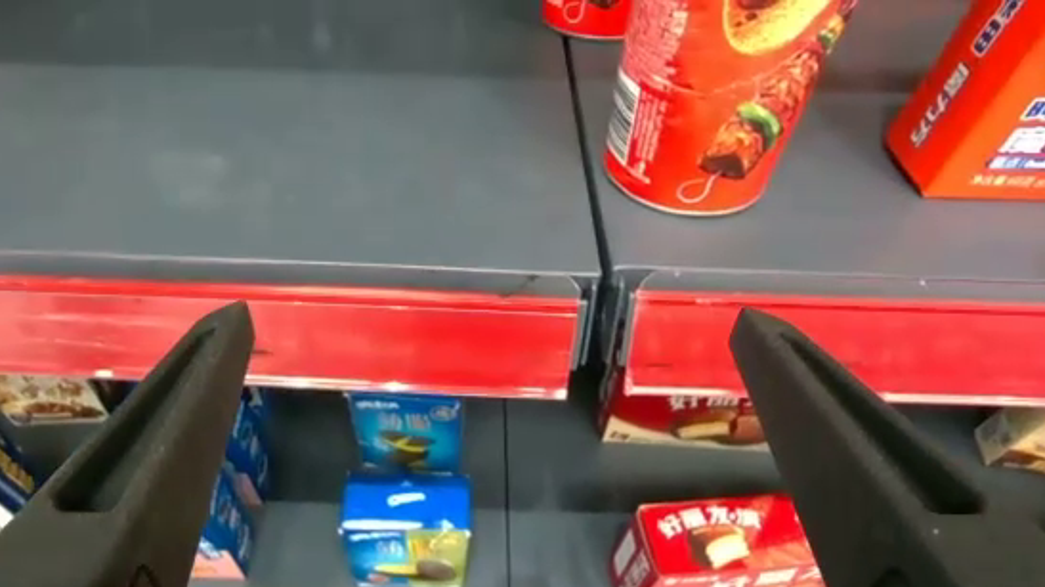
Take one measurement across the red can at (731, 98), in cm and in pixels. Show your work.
Real span ≈ 6.6 cm
Edge pixels: (617, 73), (800, 114)
Apparent span = √((800 − 617)² + (114 − 73)²) = 188 px
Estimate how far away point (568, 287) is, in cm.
22.0
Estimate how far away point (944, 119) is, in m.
0.236
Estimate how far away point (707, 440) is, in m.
0.630
